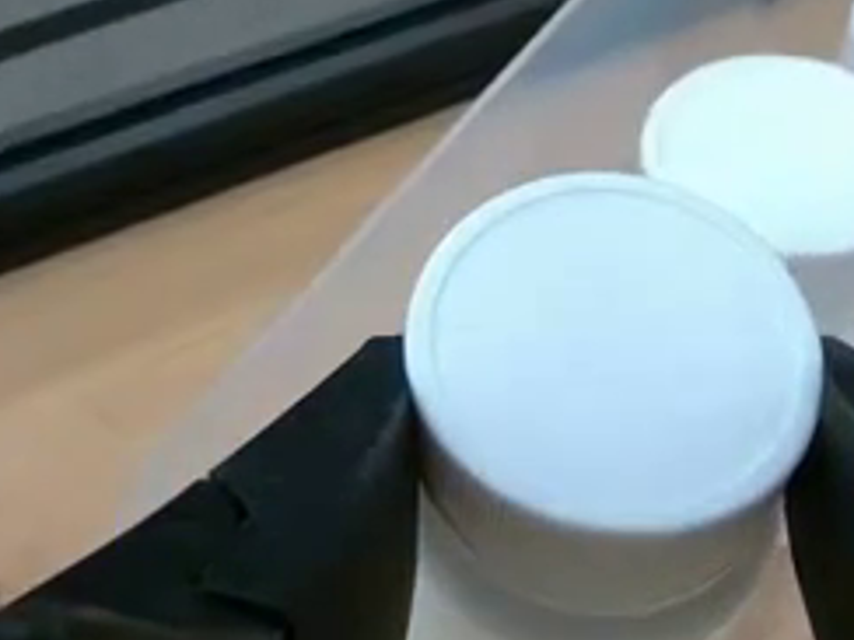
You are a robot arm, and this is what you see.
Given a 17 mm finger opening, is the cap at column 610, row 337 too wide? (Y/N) Y
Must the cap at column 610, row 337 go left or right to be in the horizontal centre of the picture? left
